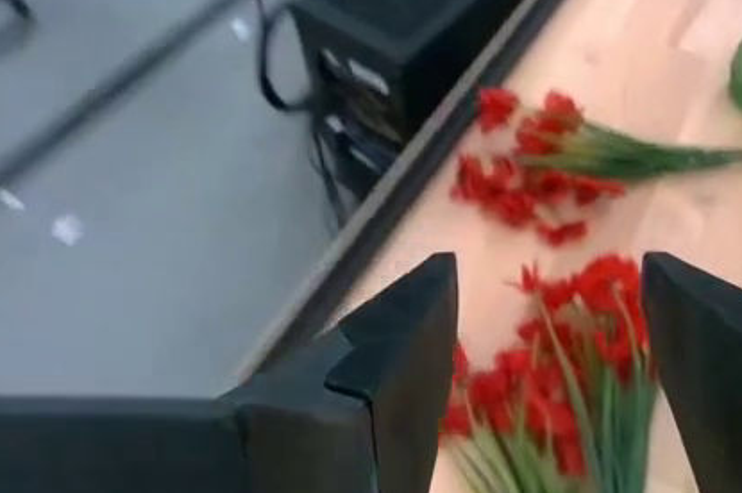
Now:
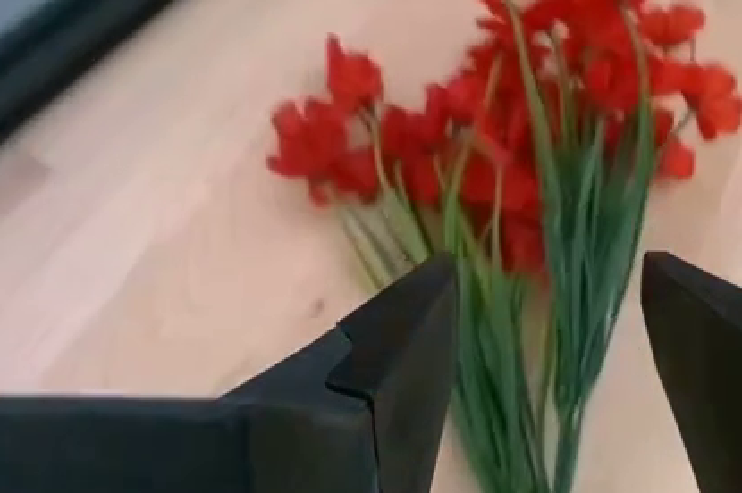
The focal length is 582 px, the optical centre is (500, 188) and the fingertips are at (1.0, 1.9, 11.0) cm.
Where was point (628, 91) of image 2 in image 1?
[626, 346]
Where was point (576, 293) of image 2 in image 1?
[610, 490]
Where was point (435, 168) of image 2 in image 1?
[507, 410]
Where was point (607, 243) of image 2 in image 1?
[627, 450]
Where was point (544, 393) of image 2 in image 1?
out of view
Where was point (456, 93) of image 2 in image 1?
[515, 357]
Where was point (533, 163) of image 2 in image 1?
[569, 403]
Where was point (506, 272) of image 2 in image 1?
[562, 476]
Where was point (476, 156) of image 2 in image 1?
[531, 405]
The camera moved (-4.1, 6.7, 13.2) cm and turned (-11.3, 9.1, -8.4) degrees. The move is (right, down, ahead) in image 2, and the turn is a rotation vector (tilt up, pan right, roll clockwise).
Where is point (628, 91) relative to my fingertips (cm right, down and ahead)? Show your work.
Match in image 1: (626, 346)
Lens distortion: small
Corrected for the turn = (626, 346) rotated by (11.3, -9.1, 8.4) degrees = (514, 235)
Disparity in y = 235 - 91 = 144 px
Pixels from centre = 235 - 188 = 47 px
Depth = (focal length · move down - pixels from centre · move ahead) / disparity = (582 · 6.7 - 47 · 13.2) / 144 = (3899.4 - 620.4) / 144 = 3279 / 144 = 22.8 cm
Right of the camera = (x - centre x) · depth / focal length = (628 - 500) · 22.8 / 582 = 5.0 cm
Down from the camera = (y - centre y) · depth / focal length = (91 - 188) · 22.8 / 582 = -3.8 cm
From the fingertips = (right, down, depth) - fingertips = (5.0, -3.8, 22.8) - (1.0, 1.9, 11.0) = (4.0, -5.7, 11.8) cm
Between the fingers? no
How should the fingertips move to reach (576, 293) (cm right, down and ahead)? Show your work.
Match in image 1: (610, 490)
Lens distortion: small
Corrected for the turn = (610, 490) rotated by (11.3, -9.1, 8.4) degrees = (478, 359)
Disparity in x = 478 - 576 = -98 px
Pixels from centre = 478 - 500 = -22 px
Depth = (focal length · move right - pixels from centre · move ahead) / disparity = (582 · (-4.1) - (-22) · 13.2) / (-98) = (-2386.2 - (-290.4)) / (-98) = -2095.8 / (-98) = 21.4 cm
Right of the camera = (x - centre x) · depth / focal length = (576 - 500) · 21.4 / 582 = 2.8 cm
Down from the camera = (y - centre y) · depth / focal length = (293 - 188) · 21.4 / 582 = 3.9 cm
From the fingertips = (right, down, depth) - fingertips = (2.8, 3.9, 21.4) - (1.0, 1.9, 11.0) = (1.8, 2.0, 10.4) cm
Between the fingers? no
